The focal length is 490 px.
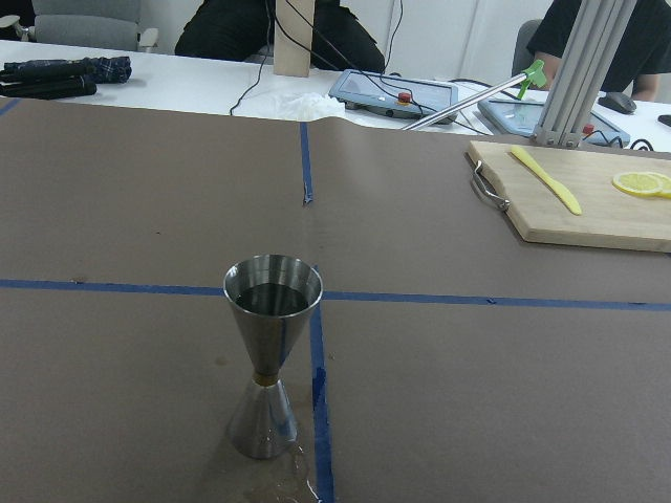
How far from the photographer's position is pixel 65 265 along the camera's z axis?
406mm

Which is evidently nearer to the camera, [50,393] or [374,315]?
[50,393]

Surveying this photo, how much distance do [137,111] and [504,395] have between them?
24.06 inches

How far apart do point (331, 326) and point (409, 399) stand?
0.085 m

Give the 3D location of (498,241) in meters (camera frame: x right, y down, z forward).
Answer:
(0.172, -0.013, 0.517)

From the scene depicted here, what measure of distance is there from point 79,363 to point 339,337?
0.596ft

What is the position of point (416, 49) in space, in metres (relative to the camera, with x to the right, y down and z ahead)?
(0.418, -1.063, 2.532)

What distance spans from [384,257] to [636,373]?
0.748ft

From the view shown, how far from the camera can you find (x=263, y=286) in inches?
9.96

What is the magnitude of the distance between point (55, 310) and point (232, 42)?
1.212m

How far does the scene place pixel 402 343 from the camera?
37.7 centimetres

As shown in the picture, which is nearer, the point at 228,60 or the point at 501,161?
the point at 501,161

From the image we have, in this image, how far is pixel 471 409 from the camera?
0.333 m

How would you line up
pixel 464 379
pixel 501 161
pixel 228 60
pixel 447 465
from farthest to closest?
pixel 228 60
pixel 501 161
pixel 464 379
pixel 447 465

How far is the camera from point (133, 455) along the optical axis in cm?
27.9

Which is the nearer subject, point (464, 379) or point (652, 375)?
point (464, 379)

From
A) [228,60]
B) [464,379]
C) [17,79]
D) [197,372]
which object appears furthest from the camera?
[228,60]

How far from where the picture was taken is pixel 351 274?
0.442 meters

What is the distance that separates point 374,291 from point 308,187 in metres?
0.192

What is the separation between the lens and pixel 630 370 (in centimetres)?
38.1

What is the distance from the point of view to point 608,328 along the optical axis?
421 mm

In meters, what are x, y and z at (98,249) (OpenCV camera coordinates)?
(-0.209, -0.004, 0.428)

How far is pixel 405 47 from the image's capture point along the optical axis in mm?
2522
